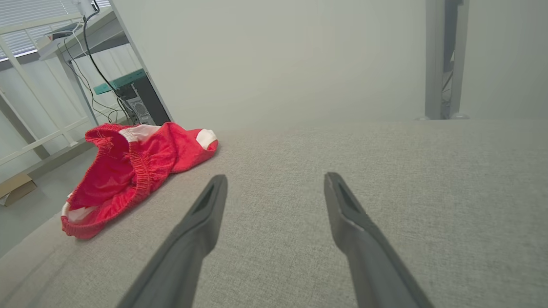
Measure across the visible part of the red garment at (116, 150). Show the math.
Real size: about 12.5 cm
Edges: (100, 125), (148, 196)
Apparent size = sqrt((148 - 100)^2 + (196 - 125)^2) = 86 px
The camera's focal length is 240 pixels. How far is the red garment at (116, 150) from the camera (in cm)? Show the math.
Distance from the camera = focal length * real size / apparent size = 240 * 12.5 / 86 = 34.9 cm
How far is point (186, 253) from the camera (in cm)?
6.8
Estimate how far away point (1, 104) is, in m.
1.664
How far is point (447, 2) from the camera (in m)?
0.453
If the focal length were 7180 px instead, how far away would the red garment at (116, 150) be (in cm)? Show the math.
Distance from the camera = focal length * real size / apparent size = 7180 * 12.5 / 86 = 1043.6 cm
